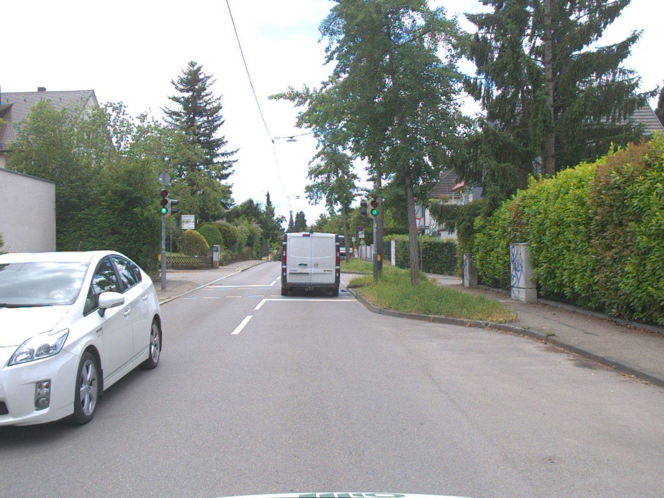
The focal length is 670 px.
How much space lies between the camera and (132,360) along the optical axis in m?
7.21

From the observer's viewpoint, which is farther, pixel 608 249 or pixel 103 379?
pixel 608 249

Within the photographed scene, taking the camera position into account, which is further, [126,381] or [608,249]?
[608,249]

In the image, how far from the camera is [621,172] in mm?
12128

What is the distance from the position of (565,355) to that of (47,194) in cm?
2070

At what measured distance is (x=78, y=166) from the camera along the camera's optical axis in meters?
26.9

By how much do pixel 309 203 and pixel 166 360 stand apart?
1359 inches

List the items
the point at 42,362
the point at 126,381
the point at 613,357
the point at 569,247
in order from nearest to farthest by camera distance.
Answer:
1. the point at 42,362
2. the point at 126,381
3. the point at 613,357
4. the point at 569,247

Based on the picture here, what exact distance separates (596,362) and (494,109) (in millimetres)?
17416

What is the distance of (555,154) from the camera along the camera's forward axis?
24.0m

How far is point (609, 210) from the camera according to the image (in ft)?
40.8

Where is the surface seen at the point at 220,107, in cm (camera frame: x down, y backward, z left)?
(-1361, -6740, 1127)

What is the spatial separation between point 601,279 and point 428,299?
3.48 meters

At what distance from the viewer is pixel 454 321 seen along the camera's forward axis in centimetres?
1344

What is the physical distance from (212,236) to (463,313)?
3983cm

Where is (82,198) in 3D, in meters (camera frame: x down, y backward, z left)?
(-1.95, -26.96, 10.13)

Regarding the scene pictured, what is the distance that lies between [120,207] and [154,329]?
18.9 m

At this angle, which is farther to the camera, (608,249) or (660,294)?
(608,249)

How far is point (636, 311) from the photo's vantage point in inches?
483

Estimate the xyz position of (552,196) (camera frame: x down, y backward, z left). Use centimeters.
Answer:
(-115, -1551, -507)

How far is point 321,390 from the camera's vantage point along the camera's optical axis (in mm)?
7204

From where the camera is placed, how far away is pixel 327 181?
4242 cm

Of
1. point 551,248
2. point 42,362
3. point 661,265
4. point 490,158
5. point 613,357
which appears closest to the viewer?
point 42,362
